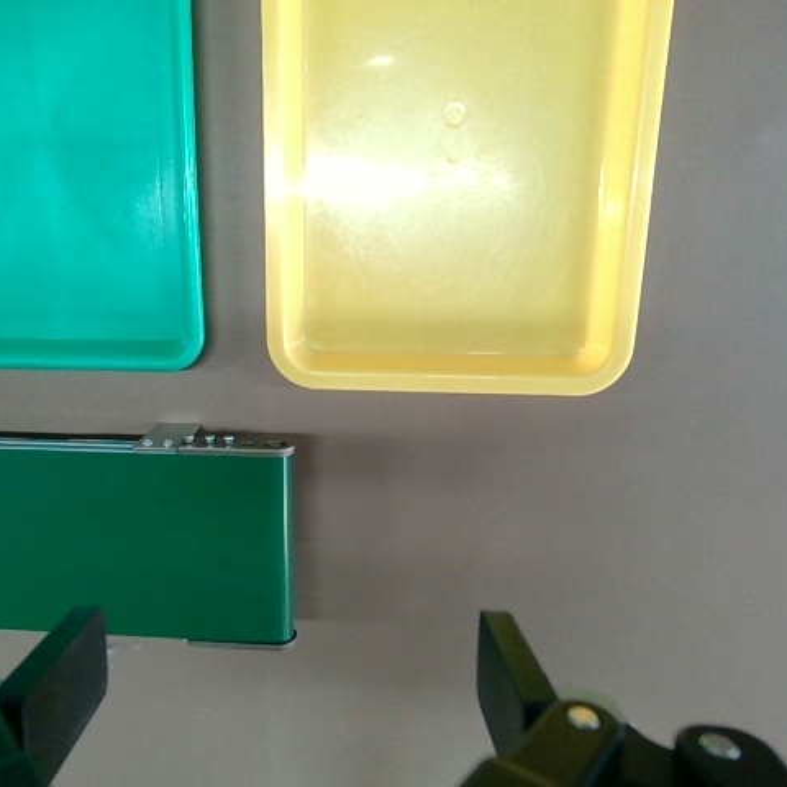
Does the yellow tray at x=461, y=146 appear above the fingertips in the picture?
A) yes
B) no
A
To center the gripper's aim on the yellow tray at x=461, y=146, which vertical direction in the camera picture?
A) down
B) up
B
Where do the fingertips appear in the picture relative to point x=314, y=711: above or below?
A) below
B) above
B
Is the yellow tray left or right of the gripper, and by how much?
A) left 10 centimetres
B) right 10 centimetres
B
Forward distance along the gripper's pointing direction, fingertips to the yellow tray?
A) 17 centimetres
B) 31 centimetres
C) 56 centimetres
B
